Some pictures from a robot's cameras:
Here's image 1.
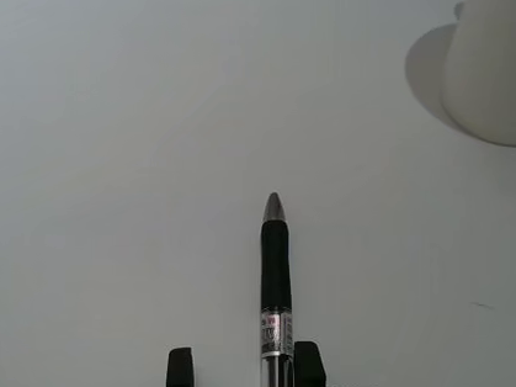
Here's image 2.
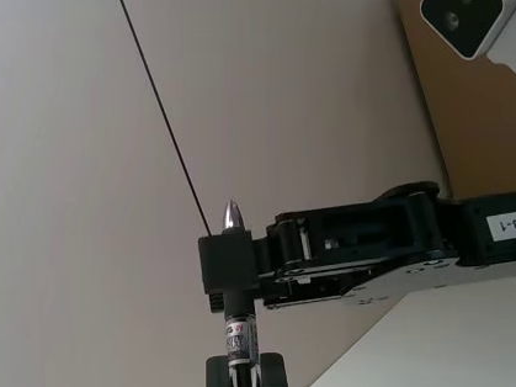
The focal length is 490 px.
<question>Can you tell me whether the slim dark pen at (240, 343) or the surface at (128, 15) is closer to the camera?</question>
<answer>The slim dark pen at (240, 343)</answer>
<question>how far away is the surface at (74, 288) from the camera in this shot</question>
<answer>Roughly 44.3 cm</answer>
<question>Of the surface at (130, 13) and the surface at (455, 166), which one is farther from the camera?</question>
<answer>The surface at (455, 166)</answer>
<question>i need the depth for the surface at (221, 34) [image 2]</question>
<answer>Roughly 62.9 cm</answer>
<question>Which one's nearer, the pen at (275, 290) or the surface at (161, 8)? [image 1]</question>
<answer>The pen at (275, 290)</answer>
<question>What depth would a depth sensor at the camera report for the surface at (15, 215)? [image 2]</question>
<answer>Roughly 41.9 cm</answer>
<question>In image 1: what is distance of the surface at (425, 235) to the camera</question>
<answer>Roughly 21.2 cm</answer>
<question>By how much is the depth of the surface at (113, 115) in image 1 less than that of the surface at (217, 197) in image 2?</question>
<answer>35.4 cm</answer>
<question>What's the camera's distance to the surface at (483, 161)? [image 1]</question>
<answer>Roughly 23.5 cm</answer>
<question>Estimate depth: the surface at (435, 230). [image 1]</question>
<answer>Roughly 21.4 cm</answer>
